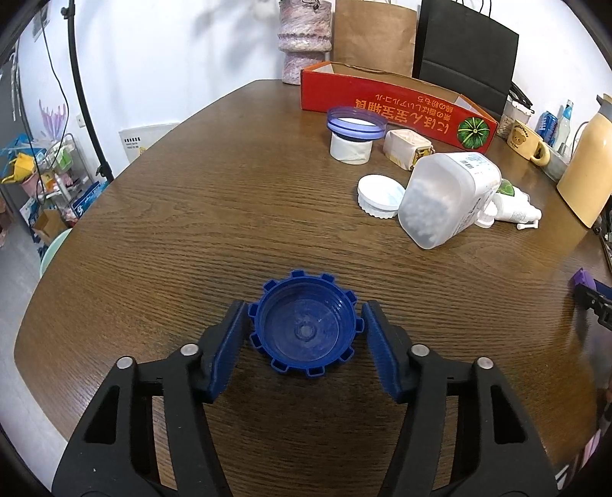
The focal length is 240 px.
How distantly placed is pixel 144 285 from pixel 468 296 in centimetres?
22.2

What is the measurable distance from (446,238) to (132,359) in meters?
0.191

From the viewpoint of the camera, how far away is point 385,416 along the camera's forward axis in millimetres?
88

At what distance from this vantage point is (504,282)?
0.139 m

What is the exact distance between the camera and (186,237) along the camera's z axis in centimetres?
15.9

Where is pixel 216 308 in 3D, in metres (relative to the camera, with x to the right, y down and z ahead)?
(-0.050, 0.038, 0.126)

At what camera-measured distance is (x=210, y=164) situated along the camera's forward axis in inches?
8.86

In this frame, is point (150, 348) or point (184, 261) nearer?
point (150, 348)

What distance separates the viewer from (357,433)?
83mm

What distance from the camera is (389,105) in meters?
0.292

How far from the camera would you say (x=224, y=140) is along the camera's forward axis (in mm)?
264

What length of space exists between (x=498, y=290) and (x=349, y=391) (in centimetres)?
13.9

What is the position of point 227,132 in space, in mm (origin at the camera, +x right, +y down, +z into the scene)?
(-103, -149, 282)

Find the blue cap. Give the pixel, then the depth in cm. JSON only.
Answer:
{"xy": [305, 332], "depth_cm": 11.3}

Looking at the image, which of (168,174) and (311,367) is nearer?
(311,367)

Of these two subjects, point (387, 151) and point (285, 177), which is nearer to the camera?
point (285, 177)

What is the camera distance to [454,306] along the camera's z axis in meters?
0.128

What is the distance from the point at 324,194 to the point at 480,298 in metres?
0.150

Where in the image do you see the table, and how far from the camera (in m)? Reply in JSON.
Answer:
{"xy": [191, 229], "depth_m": 0.165}
